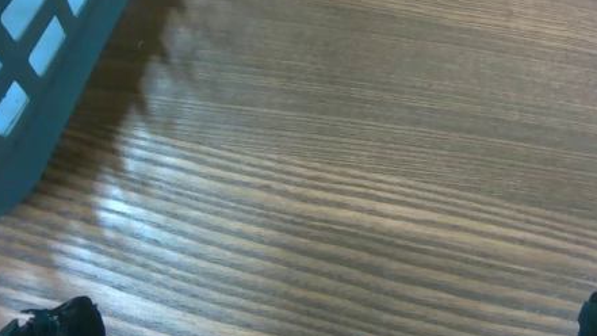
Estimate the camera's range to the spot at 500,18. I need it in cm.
I'd say 28cm.
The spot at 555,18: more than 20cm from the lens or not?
Yes.
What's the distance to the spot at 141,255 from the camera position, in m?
Roughly 0.22m.
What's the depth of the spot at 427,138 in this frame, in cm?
About 24cm.
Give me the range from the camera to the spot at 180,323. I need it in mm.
Estimated at 201mm.
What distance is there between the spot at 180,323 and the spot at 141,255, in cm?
That's roughly 4cm.
